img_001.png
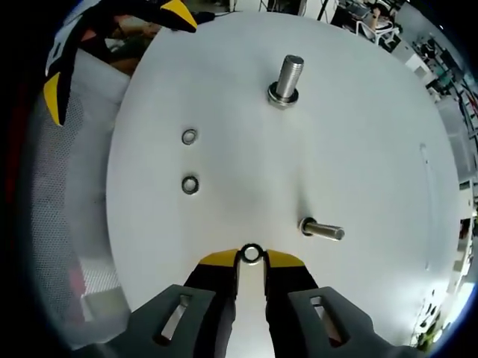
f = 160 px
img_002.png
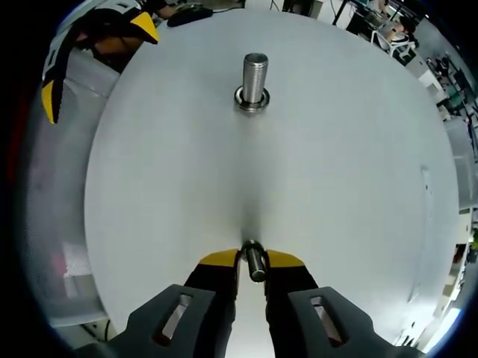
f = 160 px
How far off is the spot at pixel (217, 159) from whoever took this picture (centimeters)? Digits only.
14.6
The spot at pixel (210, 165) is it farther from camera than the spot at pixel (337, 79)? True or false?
False
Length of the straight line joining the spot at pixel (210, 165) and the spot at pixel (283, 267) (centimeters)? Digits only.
10.7
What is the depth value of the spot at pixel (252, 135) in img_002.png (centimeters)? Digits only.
15.1
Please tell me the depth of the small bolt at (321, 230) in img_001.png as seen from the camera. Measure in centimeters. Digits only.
10.6
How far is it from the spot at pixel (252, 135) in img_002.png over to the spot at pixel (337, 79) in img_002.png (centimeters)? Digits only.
17.6
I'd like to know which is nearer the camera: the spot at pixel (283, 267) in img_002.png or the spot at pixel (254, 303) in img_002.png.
spot at pixel (283, 267) in img_002.png
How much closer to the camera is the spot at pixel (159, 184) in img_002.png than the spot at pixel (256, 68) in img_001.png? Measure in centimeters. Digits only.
3.9
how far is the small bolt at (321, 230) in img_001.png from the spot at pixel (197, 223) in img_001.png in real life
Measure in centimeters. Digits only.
11.0
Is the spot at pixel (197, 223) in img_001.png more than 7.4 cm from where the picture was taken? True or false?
True
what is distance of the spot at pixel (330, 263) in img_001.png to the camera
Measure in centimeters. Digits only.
13.6
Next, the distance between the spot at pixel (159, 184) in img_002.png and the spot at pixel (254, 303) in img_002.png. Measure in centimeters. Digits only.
15.3
